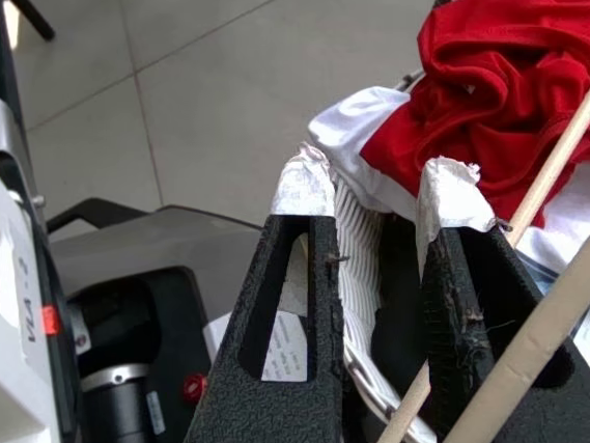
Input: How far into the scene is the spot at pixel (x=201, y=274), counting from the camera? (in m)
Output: 0.700 metres
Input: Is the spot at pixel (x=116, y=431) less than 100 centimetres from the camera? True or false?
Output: true
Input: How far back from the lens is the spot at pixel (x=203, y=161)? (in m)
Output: 1.097 metres
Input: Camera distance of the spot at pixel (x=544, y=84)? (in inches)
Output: 17.5 inches
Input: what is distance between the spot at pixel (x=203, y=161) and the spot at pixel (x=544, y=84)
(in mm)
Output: 723 millimetres
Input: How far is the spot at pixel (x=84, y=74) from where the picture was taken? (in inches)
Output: 51.3 inches
